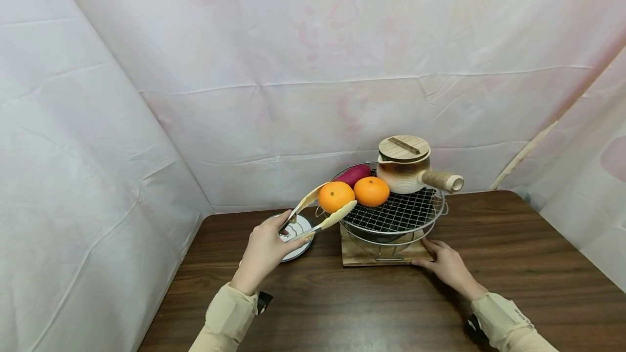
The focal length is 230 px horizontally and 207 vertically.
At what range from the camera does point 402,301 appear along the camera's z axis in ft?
1.601

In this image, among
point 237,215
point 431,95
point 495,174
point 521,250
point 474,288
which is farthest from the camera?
point 237,215

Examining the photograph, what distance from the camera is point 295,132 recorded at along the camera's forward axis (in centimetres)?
54.4

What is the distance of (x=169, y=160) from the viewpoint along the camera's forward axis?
0.550 metres

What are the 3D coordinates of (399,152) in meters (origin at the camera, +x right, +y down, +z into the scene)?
(0.169, -0.051, 0.456)

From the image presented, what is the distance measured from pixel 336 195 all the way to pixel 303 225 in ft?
0.879

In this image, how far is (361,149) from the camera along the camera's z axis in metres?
0.588

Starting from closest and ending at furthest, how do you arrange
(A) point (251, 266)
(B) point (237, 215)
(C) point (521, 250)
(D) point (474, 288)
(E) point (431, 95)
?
1. (A) point (251, 266)
2. (D) point (474, 288)
3. (E) point (431, 95)
4. (C) point (521, 250)
5. (B) point (237, 215)

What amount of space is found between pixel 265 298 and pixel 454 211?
57.7 cm

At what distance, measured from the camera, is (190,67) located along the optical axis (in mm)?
435

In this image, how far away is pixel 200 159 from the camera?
0.589 m

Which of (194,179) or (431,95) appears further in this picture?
(194,179)

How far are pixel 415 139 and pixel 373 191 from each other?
15.5cm

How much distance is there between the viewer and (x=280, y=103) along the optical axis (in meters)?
0.492

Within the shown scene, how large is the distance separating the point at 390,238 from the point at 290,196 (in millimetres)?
321

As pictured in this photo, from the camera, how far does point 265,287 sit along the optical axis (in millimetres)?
550

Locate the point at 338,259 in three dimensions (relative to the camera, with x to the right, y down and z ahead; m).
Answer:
(0.062, 0.243, 0.592)

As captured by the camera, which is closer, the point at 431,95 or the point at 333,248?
the point at 431,95

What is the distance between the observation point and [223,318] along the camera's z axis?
0.311 meters

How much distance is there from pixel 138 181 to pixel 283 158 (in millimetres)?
325

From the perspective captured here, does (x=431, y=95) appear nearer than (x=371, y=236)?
Yes

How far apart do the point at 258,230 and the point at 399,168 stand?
309 millimetres

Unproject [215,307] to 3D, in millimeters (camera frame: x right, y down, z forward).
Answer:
(-141, 209, 324)
